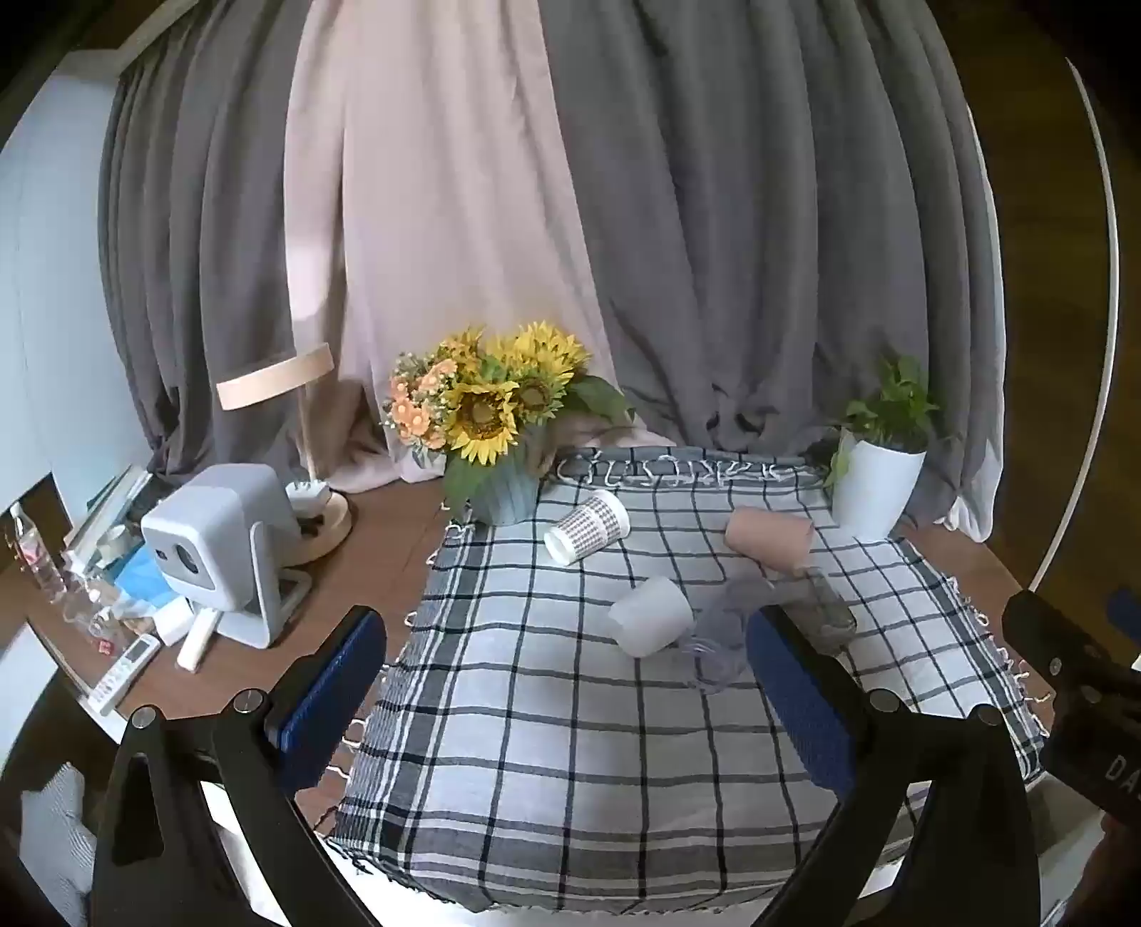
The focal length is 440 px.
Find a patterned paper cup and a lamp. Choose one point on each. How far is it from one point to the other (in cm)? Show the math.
Patterned paper cup: pixel (587, 526), depth: about 52.8 cm
Lamp: pixel (276, 378), depth: about 43.7 cm
Offset in the image plane: about 41.7 cm
Depth offset = 52.8 - 43.7 = 9.1 cm
Distance = sqrt(offset in the image plane^2 + depth offset^2) = sqrt(41.7^2 + 9.1^2) = 42.7 cm
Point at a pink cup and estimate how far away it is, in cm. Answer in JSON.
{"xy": [769, 537], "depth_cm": 49.4}
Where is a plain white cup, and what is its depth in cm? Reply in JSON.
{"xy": [651, 615], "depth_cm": 38.9}
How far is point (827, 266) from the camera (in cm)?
53.0
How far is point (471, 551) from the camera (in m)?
0.57
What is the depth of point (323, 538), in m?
0.57
